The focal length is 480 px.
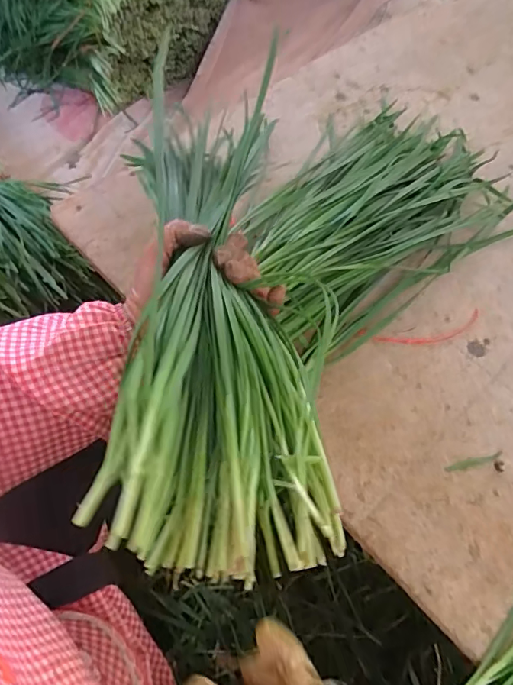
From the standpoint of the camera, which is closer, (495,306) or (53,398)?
(53,398)

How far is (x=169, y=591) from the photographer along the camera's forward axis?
2.030 feet

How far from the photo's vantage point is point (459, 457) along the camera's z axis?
0.44 metres

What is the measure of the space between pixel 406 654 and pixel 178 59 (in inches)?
50.81

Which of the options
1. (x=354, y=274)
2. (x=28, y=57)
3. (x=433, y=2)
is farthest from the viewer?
(x=28, y=57)

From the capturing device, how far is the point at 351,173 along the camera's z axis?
0.57m

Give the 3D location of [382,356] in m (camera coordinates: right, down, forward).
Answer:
(0.117, 0.013, 0.482)

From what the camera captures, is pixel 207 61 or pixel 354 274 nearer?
pixel 354 274

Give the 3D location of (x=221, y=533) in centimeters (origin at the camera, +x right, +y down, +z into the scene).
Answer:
(-2.1, 10.8, 27.2)

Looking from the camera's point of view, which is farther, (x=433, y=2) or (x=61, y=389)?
(x=433, y=2)

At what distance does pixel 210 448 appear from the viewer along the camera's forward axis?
0.972 ft

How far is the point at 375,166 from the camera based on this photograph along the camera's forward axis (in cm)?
57.0

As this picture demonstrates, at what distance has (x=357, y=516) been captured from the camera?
0.40 metres

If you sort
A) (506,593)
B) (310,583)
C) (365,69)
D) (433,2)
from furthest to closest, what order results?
1. (433,2)
2. (365,69)
3. (310,583)
4. (506,593)

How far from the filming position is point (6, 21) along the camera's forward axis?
1.13m

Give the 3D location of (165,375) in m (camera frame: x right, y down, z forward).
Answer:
(-0.055, 0.019, 0.277)

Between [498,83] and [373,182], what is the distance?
32.4cm

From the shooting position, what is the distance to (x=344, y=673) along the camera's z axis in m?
0.59

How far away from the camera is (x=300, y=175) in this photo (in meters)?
0.57

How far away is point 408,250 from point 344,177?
0.411ft

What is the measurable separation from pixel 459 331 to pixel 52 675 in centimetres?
44.4

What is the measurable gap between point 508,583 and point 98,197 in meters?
0.53

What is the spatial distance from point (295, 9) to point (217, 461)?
1.33 meters
